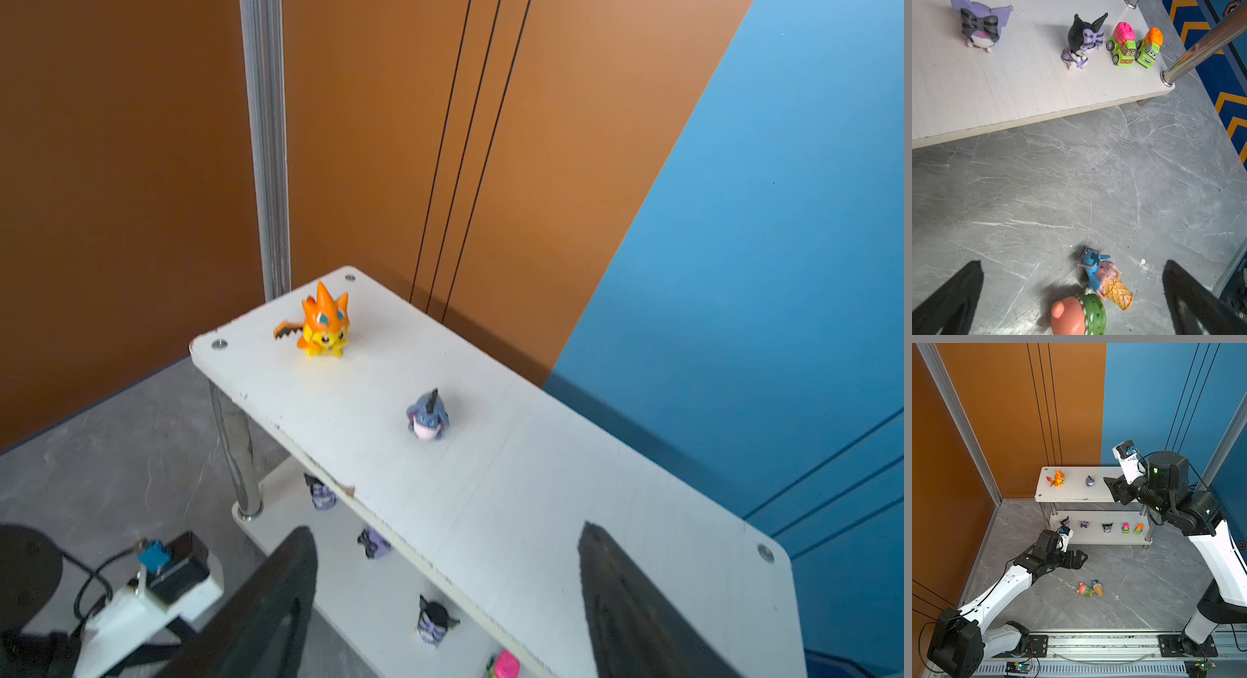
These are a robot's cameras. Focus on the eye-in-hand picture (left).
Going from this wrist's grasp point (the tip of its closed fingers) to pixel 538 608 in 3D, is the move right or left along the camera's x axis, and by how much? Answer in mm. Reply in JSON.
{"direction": "right", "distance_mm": 57}

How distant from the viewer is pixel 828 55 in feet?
1.046

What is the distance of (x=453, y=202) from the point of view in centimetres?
56.8

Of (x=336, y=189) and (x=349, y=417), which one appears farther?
(x=336, y=189)

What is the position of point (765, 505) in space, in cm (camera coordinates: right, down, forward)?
(42.4, 21.0, 52.7)

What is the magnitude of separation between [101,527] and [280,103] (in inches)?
25.99

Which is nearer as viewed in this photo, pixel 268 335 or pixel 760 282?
pixel 268 335

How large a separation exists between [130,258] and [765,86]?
33.20 inches

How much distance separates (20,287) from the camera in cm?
49.7

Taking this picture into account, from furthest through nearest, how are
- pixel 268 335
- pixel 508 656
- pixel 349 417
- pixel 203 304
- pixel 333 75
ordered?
1. pixel 203 304
2. pixel 333 75
3. pixel 508 656
4. pixel 268 335
5. pixel 349 417

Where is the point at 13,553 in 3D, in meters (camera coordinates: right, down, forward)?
(-0.249, 0.114, 0.214)

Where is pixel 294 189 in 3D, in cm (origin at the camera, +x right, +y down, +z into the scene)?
(-31.1, -27.6, 73.4)

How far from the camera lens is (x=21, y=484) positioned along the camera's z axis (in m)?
0.521

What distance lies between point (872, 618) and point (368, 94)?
0.971 m

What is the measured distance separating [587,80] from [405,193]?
0.979ft

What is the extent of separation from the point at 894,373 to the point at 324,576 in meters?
0.661

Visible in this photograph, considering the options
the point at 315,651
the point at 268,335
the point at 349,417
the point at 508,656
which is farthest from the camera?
the point at 315,651

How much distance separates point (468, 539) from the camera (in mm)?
267

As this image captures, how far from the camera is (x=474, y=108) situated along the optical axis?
19.31 inches

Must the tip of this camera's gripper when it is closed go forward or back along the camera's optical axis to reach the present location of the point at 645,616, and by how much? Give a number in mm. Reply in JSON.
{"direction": "back", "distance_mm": 29}

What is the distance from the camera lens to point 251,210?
74.0 centimetres

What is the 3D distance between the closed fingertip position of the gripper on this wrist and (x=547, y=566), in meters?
0.210

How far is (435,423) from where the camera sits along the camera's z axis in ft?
0.968

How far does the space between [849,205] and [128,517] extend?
904 mm

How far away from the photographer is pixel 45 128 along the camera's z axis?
1.475 feet

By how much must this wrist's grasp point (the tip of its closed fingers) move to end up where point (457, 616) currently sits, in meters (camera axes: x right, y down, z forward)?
(0.008, 0.276, 0.389)
